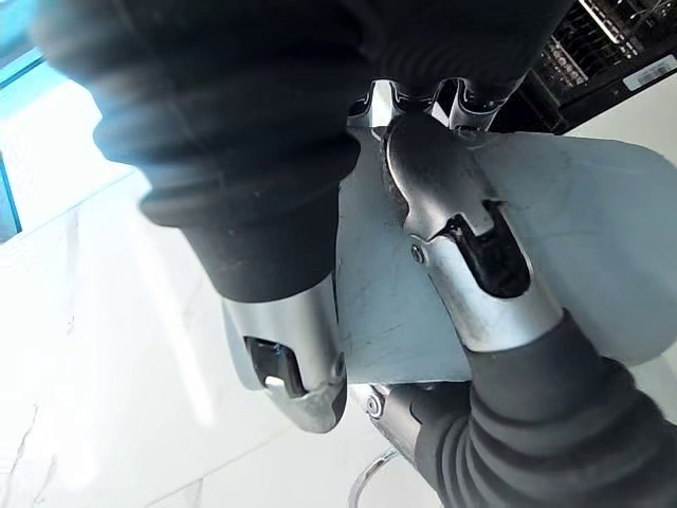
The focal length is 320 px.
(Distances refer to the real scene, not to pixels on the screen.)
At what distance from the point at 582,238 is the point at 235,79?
11.4 cm

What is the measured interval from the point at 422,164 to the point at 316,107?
31 mm

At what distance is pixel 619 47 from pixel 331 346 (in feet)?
1.722

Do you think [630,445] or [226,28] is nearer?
[226,28]

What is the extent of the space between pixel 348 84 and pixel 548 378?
0.278 feet

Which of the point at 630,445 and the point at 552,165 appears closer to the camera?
the point at 630,445

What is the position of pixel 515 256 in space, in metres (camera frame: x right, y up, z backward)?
(0.042, 0.002, -0.072)

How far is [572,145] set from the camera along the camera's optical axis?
13.0 cm

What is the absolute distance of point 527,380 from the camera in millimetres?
81

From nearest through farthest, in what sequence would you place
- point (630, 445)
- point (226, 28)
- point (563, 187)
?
point (226, 28) → point (630, 445) → point (563, 187)

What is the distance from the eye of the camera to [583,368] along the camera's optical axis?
0.279ft

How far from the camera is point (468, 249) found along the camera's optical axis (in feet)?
0.231

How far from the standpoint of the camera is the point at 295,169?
5.4 centimetres

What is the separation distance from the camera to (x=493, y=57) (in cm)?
6.8

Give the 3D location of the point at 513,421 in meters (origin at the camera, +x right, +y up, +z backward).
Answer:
(0.047, -0.040, -0.082)

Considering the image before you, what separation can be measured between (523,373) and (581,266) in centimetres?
4.8

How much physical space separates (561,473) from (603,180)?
10.0 cm

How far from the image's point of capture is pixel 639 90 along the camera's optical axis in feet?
1.141

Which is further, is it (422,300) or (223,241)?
(422,300)

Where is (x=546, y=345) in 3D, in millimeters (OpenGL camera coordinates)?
(56, -21, -83)

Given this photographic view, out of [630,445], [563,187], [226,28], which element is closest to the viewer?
[226,28]

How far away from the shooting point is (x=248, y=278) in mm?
65

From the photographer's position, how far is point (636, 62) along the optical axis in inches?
14.01
